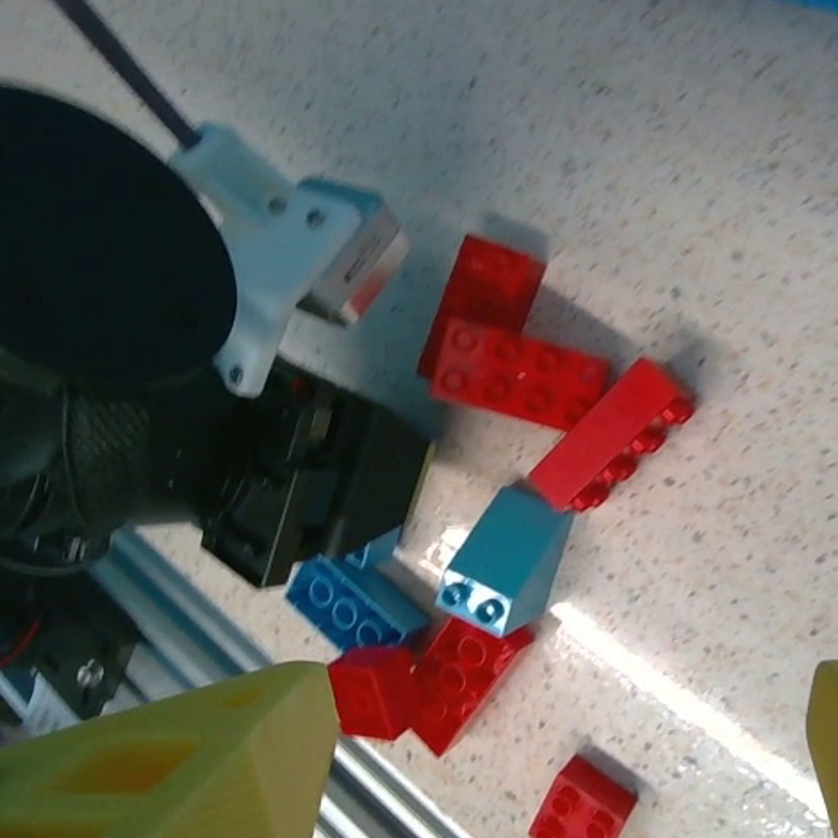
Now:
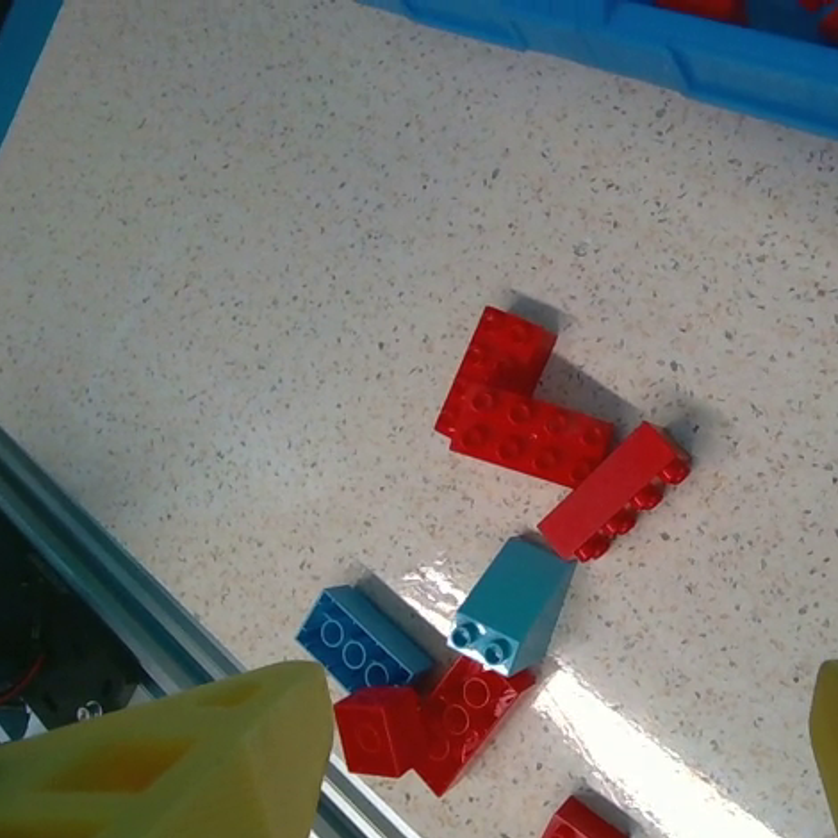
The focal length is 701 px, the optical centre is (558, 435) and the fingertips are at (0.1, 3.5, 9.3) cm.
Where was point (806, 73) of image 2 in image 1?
out of view
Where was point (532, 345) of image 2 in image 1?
[518, 276]
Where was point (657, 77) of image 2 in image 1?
out of view
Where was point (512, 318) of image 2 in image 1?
[495, 247]
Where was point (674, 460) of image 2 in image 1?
[677, 399]
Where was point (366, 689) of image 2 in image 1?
[358, 649]
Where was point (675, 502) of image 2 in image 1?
[680, 443]
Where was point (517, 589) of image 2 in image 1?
[510, 543]
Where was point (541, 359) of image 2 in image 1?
[528, 291]
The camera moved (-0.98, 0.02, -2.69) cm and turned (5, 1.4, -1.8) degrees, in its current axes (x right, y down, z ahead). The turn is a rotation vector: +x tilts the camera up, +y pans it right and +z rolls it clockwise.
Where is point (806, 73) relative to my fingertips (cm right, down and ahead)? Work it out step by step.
Same point in image 1: out of view, so can't triangulate
Depth ≈ 24.2 cm
Right of the camera ≈ 8.7 cm
Down from the camera ≈ -12.6 cm
From the fingertips = (right, down, depth) - fingertips = (8.7, -12.6, 24.2) - (0.1, 3.5, 9.3) = (8.6, -16.1, 14.9) cm
Would closing now pinch that exact spot? no
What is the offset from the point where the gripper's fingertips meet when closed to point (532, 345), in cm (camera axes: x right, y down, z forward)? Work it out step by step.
Same point in image 1: (518, 276)
Lens distortion: small
Without the rotation = (518, 276) rotated by (-5, -1.4, 1.8) degrees = (506, 338)
Parallax in x = 506 - 532 = -26 px
Pixels from centre = 506 - 558 = -52 px
Depth = (focal length × move right - pixels from centre × move ahead) / parallax = (701 × (-0.98) - (-52) × (-2.69)) / (-26) = (-686.98 - 139.88) / (-26) = -826.86 / (-26) = 31.8 cm
Right of the camera = (x - centre x) × depth / focal length = (532 - 558) × 31.8 / 701 = -1.2 cm
Down from the camera = (y - centre y) × depth / focal length = (345 - 435) × 31.8 / 701 = -4.1 cm
From the fingertips = (right, down, depth) - fingertips = (-1.2, -4.1, 31.8) - (0.1, 3.5, 9.3) = (-1.3, -7.6, 22.5) cm
Would closing now pinch that exact spot? no
